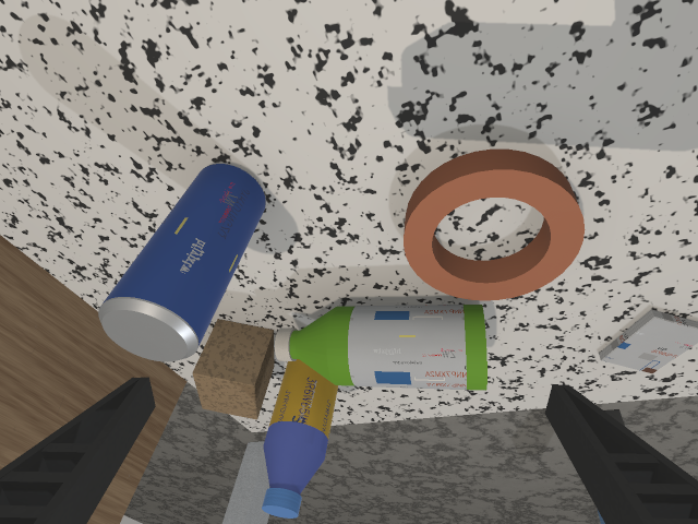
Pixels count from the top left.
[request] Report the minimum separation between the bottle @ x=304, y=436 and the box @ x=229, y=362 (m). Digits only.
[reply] 0.020
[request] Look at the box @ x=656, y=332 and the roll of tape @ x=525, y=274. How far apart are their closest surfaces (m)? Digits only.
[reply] 0.103
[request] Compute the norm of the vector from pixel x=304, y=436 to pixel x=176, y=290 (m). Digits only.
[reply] 0.200
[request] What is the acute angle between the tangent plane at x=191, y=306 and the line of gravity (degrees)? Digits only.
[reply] 0
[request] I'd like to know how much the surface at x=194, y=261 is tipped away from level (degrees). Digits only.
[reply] 90
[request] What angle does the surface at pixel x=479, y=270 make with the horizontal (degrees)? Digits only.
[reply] 90
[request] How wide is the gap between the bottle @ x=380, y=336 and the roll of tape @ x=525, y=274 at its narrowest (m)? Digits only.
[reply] 0.012
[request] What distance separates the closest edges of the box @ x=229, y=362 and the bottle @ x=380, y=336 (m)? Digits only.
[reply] 0.026
